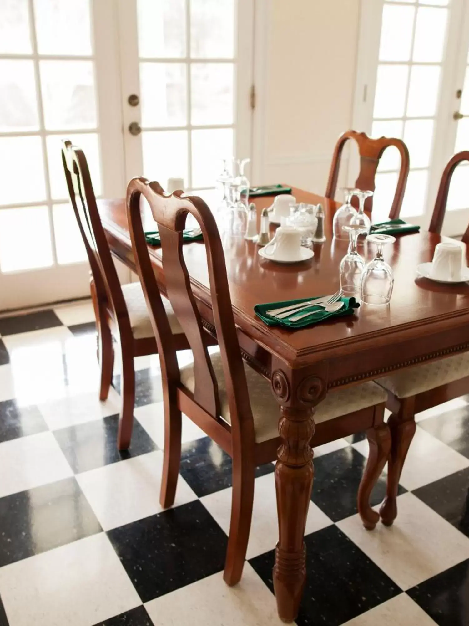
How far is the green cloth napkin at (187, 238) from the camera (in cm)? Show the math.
Endpoints: (145, 239), (202, 236)
Real size ≈ 17.0 cm
Size in the image = √((202 − 145)² + (239 − 236)²) = 57 px
Focal length ≈ 640 px
Depth = focal length × real size / size in the image = 640 × 17.0 / 57 = 190.9 cm
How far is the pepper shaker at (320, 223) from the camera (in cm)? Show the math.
Endpoints: (322, 205), (318, 243)
Real size ≈ 11.7 cm
Size in the image = √((322 − 318)² + (243 − 205)²) = 38 px
Depth = focal length × real size / size in the image = 640 × 11.7 / 38 = 197.1 cm
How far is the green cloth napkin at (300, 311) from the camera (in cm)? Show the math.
Endpoints: (256, 316), (359, 303)
Real size ≈ 22.2 cm
Size in the image = √((359 − 256)² + (316 − 303)²) = 104 px
Depth = focal length × real size / size in the image = 640 × 22.2 / 104 = 136.6 cm
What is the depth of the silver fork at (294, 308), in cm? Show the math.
Endpoints: (267, 314), (341, 293)
Real size ≈ 17.0 cm
Size in the image = √((341 − 267)² + (314 − 293)²) = 77 px
Depth = focal length × real size / size in the image = 640 × 17.0 / 77 = 141.3 cm
